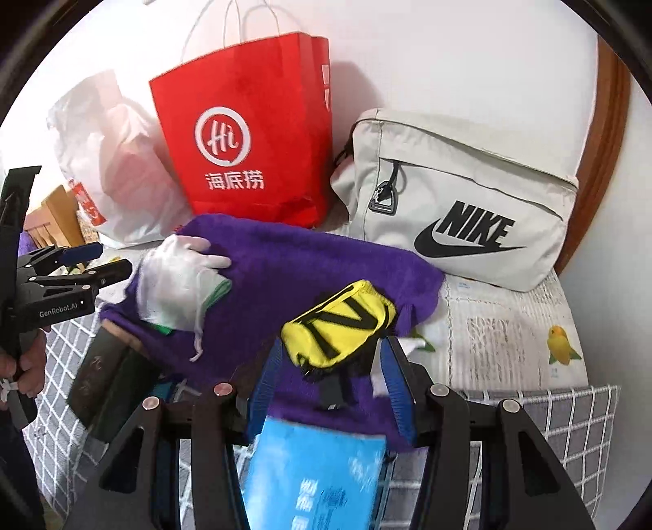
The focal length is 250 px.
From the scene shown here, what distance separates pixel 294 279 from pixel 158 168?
0.307 meters

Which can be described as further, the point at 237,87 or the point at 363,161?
the point at 363,161

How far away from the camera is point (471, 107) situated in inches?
10.86

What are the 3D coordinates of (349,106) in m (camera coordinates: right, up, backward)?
(0.029, 0.262, -0.320)

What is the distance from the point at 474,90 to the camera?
0.254 meters

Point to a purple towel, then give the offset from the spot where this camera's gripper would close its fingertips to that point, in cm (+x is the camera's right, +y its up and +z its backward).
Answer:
(309, 269), offset (-2.7, 4.7, -18.0)

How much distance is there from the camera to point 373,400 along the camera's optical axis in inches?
7.14

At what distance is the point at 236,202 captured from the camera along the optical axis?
336 mm

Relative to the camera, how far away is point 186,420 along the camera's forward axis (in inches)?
2.45

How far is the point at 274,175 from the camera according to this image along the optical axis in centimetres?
29.3

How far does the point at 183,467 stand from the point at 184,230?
32.0 centimetres

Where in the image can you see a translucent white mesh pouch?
(175, 293)

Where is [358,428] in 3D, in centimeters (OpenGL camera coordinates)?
(2.1, -11.6, -16.7)

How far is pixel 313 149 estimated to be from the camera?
27.2 centimetres

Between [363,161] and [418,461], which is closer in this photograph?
[418,461]

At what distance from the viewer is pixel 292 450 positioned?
0.134 metres

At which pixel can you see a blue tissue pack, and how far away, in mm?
[313,477], 121 mm

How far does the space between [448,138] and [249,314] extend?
0.300 m

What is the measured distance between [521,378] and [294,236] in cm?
32.6

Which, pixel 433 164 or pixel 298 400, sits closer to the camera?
pixel 298 400

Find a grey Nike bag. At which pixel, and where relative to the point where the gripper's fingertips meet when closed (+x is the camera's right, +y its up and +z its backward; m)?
(460, 212), offset (0.142, 0.109, -0.116)
